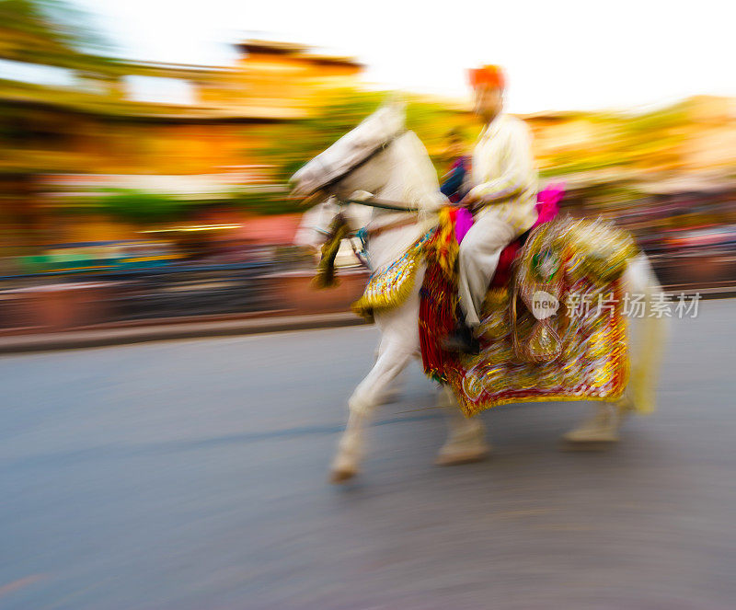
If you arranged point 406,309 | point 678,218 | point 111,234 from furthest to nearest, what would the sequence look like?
1. point 111,234
2. point 678,218
3. point 406,309

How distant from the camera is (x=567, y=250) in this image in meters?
2.74

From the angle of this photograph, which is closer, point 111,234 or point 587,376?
point 587,376

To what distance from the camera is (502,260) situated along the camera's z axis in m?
2.77

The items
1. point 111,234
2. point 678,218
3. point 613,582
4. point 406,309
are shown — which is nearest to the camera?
point 613,582

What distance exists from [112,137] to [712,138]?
50.4 ft

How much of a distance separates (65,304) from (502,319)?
19.3 feet

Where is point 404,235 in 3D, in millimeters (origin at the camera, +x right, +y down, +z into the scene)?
(153, -295, 2715)

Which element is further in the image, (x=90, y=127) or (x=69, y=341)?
(x=90, y=127)

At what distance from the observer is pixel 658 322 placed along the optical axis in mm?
2959

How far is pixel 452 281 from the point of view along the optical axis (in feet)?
8.79

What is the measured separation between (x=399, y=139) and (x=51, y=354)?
5.14m

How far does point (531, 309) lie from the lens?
2760 millimetres

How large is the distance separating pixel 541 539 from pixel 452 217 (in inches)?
50.7

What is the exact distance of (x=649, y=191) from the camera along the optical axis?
1298 centimetres

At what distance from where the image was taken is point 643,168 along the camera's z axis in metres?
15.0

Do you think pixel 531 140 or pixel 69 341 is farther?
pixel 69 341

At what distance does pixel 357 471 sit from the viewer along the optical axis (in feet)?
9.23

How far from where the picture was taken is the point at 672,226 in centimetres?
971

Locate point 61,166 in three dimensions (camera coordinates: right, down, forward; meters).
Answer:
(-6.62, -3.00, 13.86)

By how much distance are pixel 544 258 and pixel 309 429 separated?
1.60 metres

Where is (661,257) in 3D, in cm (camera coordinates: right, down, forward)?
(407, -66, 893)

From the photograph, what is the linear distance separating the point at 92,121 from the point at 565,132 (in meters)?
12.1
